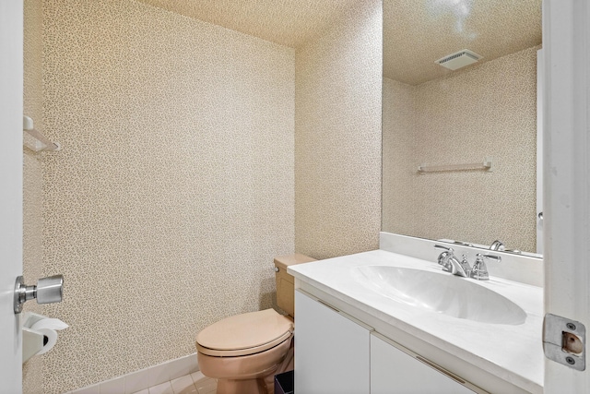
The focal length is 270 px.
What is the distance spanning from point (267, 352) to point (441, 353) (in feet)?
3.00

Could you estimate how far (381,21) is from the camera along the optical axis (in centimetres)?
149

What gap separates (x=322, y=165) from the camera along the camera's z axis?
6.07 ft

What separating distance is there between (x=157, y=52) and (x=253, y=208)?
1.15m

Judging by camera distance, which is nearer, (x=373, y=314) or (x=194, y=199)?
(x=373, y=314)

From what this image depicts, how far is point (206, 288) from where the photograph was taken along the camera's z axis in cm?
180

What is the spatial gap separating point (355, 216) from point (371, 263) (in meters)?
0.41

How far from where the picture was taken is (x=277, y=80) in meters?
2.06

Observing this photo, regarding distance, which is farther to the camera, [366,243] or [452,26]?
[366,243]

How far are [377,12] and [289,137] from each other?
0.97 metres

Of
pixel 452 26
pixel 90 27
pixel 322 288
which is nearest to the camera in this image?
pixel 322 288

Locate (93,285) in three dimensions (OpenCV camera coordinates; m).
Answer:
(-1.11, 0.49, 1.49)

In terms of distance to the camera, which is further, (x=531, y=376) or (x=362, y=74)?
(x=362, y=74)

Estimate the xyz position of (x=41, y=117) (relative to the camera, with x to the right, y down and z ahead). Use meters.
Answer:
(-1.27, -0.40, 1.37)

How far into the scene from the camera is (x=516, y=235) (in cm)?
101

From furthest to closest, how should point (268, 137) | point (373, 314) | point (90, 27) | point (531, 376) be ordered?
point (268, 137) → point (90, 27) → point (373, 314) → point (531, 376)

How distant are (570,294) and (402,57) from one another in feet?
4.55

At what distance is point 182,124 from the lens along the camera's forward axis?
172 centimetres

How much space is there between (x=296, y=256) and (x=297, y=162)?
0.71 m

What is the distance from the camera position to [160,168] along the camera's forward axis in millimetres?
1665

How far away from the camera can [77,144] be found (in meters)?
1.46

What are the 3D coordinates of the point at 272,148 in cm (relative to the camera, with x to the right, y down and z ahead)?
(-17, -37, 204)

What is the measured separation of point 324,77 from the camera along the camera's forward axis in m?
1.83
